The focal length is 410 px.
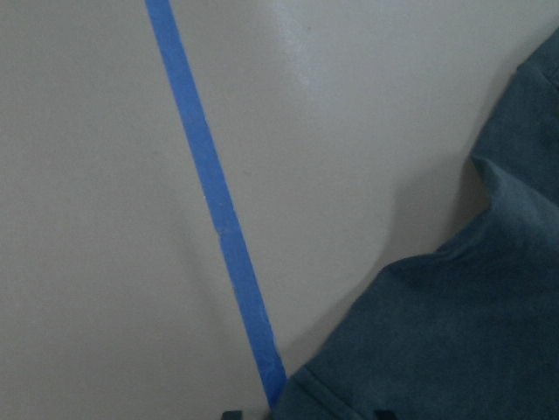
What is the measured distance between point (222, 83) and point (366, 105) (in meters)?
0.07

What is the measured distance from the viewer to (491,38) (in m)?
0.22

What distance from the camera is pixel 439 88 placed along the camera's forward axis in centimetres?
20.6

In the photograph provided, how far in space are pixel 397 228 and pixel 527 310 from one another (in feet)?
0.23

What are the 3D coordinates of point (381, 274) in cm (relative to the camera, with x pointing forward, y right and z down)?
(17.7, 4.4, 2.7)

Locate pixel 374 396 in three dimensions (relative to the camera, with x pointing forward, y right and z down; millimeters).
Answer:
(167, 39, 76)

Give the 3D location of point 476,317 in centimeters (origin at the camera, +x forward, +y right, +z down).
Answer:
(18.4, 8.9, 4.7)

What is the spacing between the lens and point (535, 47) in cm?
22.7

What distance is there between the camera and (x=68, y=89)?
0.534ft

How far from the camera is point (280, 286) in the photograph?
0.552 feet

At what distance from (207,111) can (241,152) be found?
0.02 m

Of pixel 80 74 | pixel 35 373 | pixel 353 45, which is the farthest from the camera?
pixel 353 45

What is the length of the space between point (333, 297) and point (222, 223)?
0.06 m

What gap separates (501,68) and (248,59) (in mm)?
138

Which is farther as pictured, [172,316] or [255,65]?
[255,65]

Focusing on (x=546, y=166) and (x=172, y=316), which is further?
(x=546, y=166)

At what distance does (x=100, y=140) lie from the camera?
16.2 cm

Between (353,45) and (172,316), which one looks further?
(353,45)

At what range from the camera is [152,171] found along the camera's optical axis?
0.540 feet

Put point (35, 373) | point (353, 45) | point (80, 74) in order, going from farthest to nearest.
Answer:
1. point (353, 45)
2. point (80, 74)
3. point (35, 373)

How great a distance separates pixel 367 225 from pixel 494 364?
85mm

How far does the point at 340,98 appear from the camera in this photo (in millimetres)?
191

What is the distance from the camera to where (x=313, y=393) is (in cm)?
15.9
